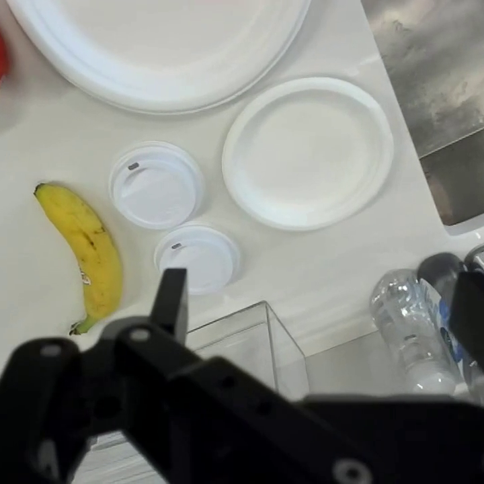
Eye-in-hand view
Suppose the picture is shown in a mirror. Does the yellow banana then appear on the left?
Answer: No.
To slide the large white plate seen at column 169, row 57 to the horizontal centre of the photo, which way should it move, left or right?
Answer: Right.
